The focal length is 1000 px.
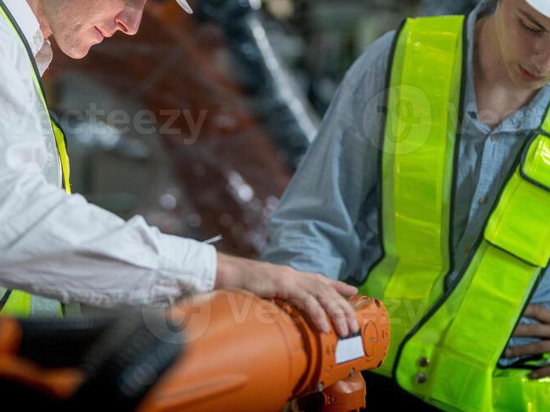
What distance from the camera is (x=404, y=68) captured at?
6.64 ft

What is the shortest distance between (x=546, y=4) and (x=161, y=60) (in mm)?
2312

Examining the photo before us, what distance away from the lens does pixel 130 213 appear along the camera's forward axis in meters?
5.35

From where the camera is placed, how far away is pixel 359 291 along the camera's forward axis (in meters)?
2.08

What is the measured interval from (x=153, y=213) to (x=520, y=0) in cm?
349

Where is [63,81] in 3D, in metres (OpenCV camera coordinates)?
(-1.39, -0.82, 6.48)

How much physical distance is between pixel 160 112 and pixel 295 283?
2.71m

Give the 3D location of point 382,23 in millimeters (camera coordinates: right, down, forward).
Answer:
(1233, -2106, 11494)

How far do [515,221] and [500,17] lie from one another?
39 cm

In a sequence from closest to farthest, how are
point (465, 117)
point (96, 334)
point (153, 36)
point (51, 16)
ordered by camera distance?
point (96, 334), point (51, 16), point (465, 117), point (153, 36)

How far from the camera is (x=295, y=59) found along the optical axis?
34.3 feet

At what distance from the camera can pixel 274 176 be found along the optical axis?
4148 millimetres

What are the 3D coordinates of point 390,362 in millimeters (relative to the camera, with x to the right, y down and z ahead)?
(225, 306, 1997)

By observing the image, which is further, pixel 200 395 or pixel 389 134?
pixel 389 134

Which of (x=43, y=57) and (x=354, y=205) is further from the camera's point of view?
(x=354, y=205)

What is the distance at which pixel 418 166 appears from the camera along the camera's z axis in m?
1.97

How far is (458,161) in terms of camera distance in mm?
1985

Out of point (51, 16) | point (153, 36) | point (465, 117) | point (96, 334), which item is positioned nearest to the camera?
point (96, 334)

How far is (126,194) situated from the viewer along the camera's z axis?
25.3 feet

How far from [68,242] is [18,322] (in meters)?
0.12

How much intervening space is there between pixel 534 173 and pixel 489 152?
10cm

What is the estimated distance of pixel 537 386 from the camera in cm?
200

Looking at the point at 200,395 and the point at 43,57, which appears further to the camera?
the point at 43,57
